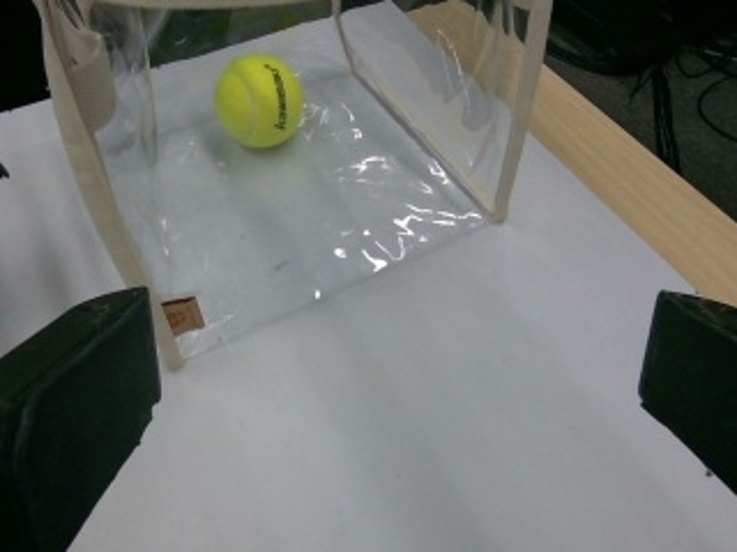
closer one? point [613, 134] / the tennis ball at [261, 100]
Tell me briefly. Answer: the tennis ball at [261, 100]
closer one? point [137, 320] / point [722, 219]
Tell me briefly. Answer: point [137, 320]
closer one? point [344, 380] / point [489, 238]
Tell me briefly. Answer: point [344, 380]
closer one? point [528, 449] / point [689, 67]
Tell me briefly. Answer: point [528, 449]
